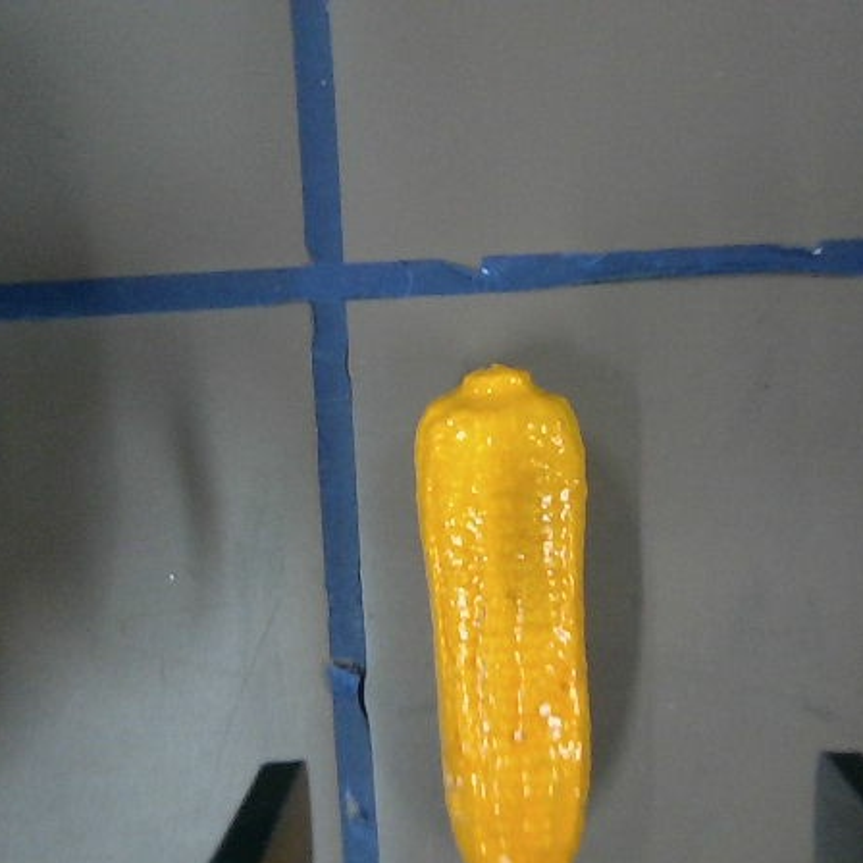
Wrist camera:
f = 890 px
Input: How far would my fingertips travel in a straight line to get to the corn at (507, 657)? I need it in cm.
Output: 5.0
